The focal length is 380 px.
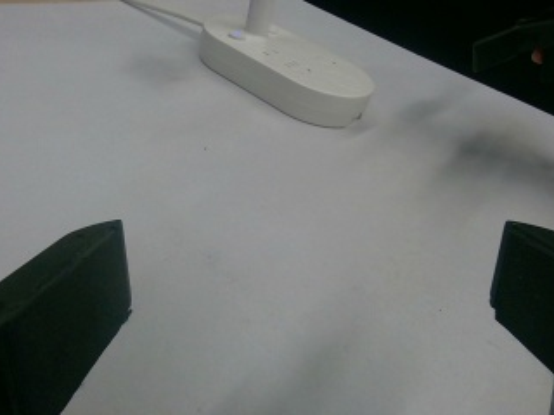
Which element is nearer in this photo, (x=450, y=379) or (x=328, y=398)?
(x=328, y=398)

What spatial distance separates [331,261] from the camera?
0.207 meters

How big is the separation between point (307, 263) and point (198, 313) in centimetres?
6.5

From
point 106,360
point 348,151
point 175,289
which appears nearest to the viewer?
point 106,360

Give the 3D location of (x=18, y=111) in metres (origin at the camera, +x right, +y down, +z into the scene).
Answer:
(-0.163, -0.061, 0.235)

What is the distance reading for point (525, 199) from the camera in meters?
0.312

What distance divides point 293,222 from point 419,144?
0.178 metres

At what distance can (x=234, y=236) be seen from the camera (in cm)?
20.3

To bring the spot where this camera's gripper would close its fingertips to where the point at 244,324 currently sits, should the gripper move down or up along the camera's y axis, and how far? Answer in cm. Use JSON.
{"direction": "down", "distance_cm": 4.4}

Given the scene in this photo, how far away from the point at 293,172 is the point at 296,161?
1.4cm

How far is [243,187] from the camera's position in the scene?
23.5 cm

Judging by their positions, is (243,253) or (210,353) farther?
(243,253)

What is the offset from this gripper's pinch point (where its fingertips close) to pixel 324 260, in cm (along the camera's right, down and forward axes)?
(1.7, 2.2, 9.4)

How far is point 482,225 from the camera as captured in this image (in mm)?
269

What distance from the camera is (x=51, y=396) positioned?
0.064 m

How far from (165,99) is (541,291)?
27.4 centimetres

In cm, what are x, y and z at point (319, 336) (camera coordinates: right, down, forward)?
(1.9, 5.9, 17.2)

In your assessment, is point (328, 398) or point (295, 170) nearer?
point (328, 398)

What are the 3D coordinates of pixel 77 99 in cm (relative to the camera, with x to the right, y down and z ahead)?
(-13.9, -7.5, 26.0)

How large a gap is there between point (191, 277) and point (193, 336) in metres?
0.030

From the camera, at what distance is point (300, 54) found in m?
0.344

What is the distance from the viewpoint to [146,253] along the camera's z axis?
0.595 feet

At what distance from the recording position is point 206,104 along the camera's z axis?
0.297 metres

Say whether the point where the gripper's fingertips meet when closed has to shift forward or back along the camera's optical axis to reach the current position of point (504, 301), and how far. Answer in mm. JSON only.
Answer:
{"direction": "back", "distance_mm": 31}

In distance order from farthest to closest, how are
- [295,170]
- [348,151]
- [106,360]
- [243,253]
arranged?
1. [348,151]
2. [295,170]
3. [243,253]
4. [106,360]

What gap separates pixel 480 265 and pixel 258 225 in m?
0.143

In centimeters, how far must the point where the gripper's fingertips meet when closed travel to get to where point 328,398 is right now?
8.1
